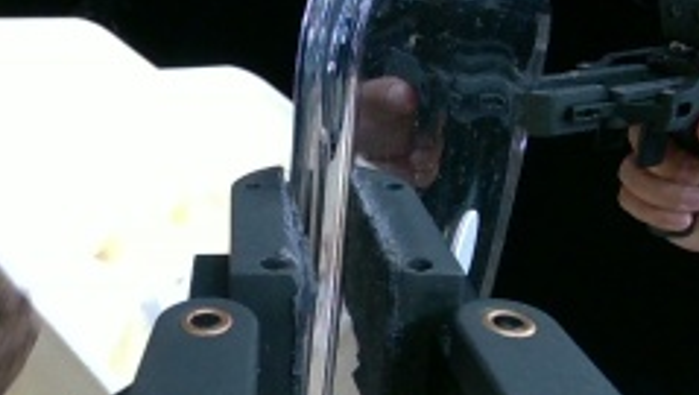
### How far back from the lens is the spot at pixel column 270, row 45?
about 54.8 inches

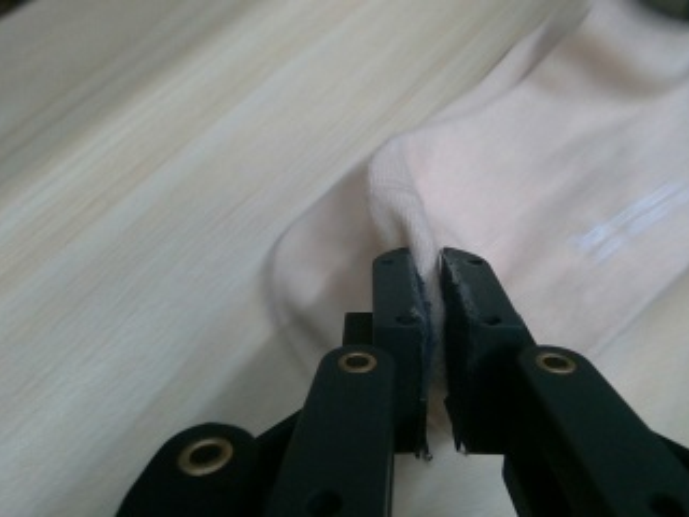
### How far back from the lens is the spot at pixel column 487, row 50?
about 7.1 inches

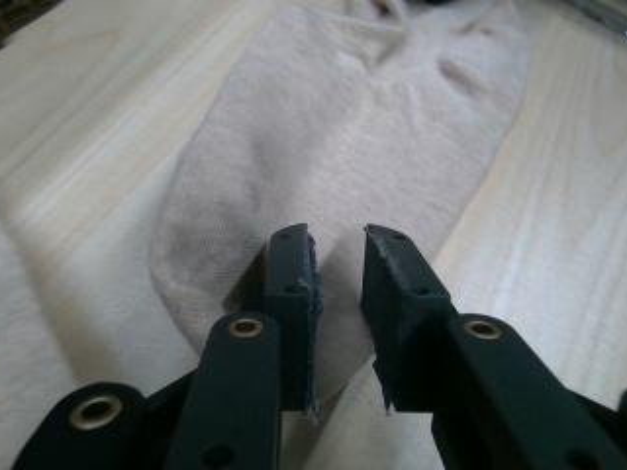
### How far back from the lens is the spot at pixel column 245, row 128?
about 4.5 inches

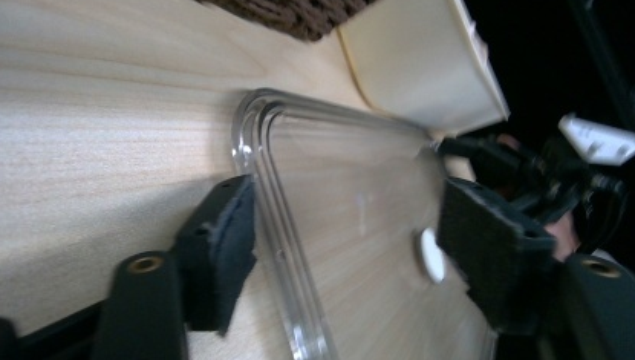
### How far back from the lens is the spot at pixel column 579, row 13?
about 39.7 inches

